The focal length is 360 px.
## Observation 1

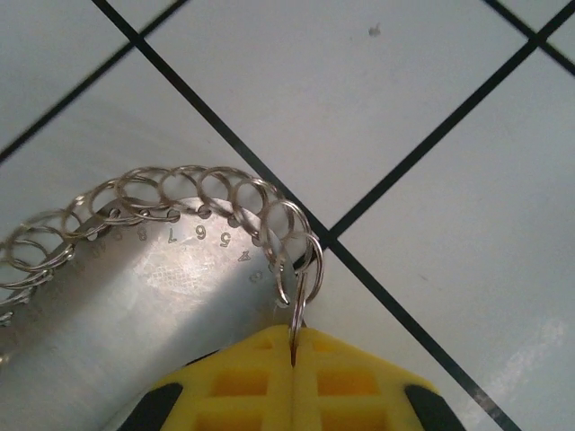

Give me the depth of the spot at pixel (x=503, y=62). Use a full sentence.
From the viewpoint of this photo, the spot at pixel (x=503, y=62) is 4.7 in away.

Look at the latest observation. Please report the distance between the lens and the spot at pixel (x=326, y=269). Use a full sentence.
The spot at pixel (x=326, y=269) is at a depth of 4.5 in.

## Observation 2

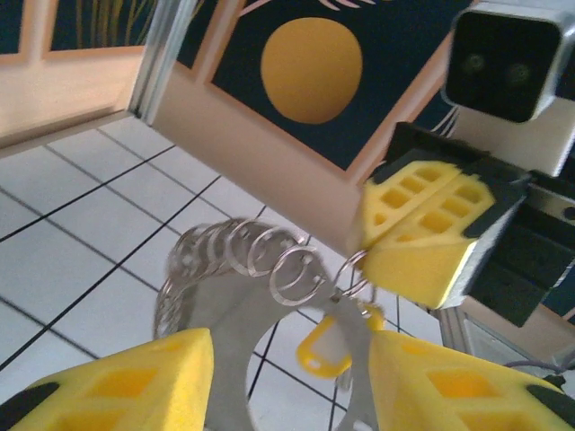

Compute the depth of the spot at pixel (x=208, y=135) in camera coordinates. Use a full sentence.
The distance from the camera to the spot at pixel (x=208, y=135) is 28.2 in.

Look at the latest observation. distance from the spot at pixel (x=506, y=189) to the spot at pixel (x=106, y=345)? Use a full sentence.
The segment joining the spot at pixel (x=506, y=189) and the spot at pixel (x=106, y=345) has a length of 13.8 in.

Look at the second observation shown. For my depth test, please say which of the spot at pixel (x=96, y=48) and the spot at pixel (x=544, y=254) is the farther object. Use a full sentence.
Between the spot at pixel (x=96, y=48) and the spot at pixel (x=544, y=254), the greater distance from the camera belongs to the spot at pixel (x=96, y=48).

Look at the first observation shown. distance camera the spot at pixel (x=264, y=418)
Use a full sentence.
The spot at pixel (x=264, y=418) has a depth from the camera of 2.2 in.

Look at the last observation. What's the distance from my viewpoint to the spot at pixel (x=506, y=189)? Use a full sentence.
From the look of it, the spot at pixel (x=506, y=189) is 5.7 in from the camera.

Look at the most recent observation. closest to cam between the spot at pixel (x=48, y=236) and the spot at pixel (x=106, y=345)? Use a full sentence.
The nearer to the camera, of the spot at pixel (x=48, y=236) and the spot at pixel (x=106, y=345), is the spot at pixel (x=106, y=345).

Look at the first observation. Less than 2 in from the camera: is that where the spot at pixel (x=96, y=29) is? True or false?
false

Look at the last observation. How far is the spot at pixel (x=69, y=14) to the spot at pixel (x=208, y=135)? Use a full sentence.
A straight line from the spot at pixel (x=69, y=14) to the spot at pixel (x=208, y=135) would be 12.3 in long.

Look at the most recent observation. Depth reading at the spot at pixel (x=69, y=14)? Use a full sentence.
Seen from the camera, the spot at pixel (x=69, y=14) lies at a depth of 17.4 in.

